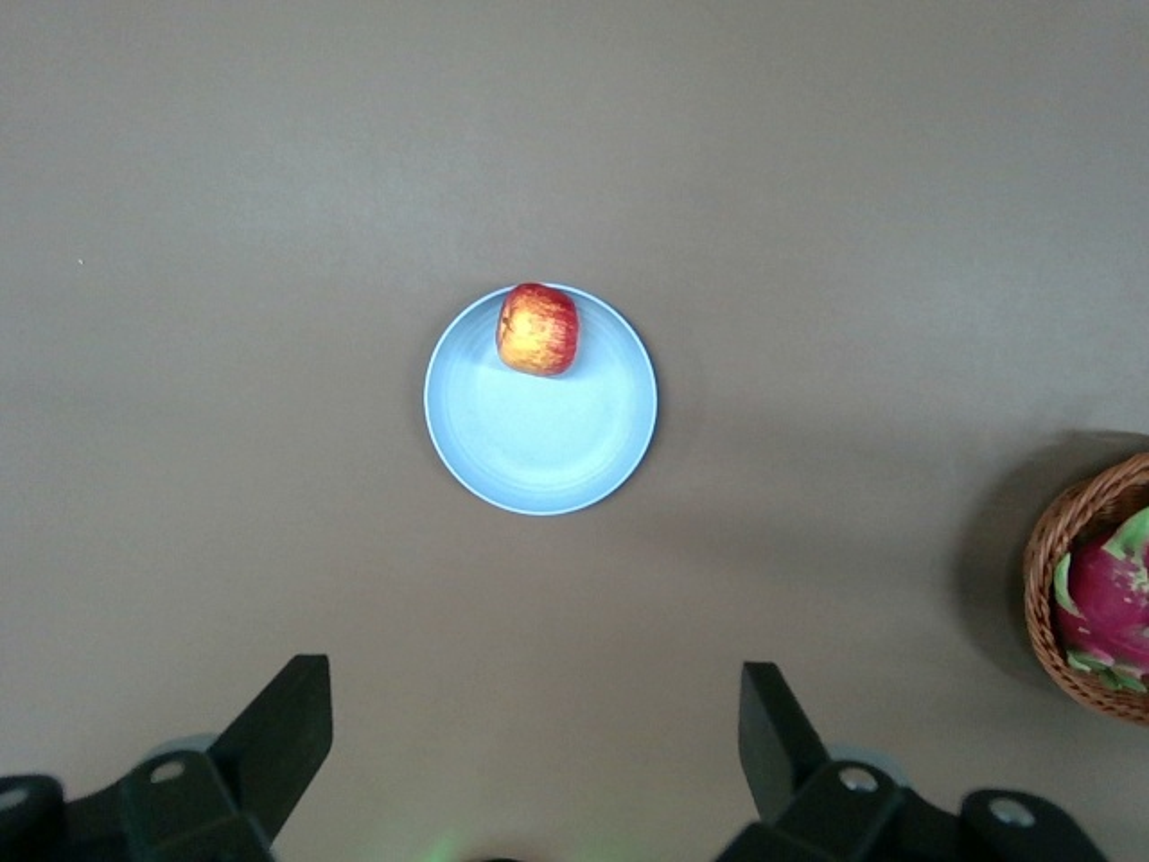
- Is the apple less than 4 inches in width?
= Yes.
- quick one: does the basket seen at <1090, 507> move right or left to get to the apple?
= left
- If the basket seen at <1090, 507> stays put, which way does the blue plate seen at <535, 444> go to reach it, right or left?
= right
